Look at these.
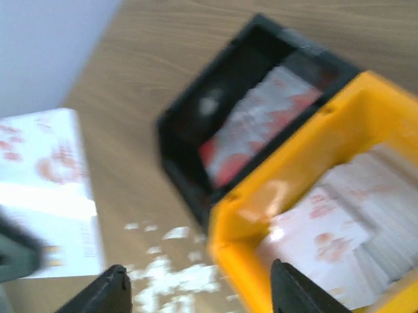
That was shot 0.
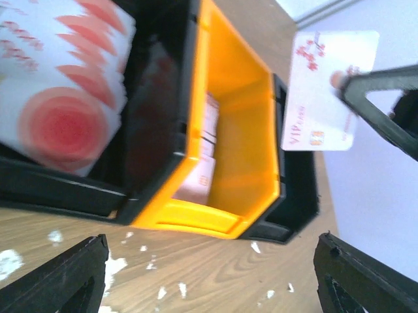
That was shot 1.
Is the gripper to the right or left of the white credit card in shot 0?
Right.
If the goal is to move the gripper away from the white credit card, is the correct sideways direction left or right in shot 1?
Left.
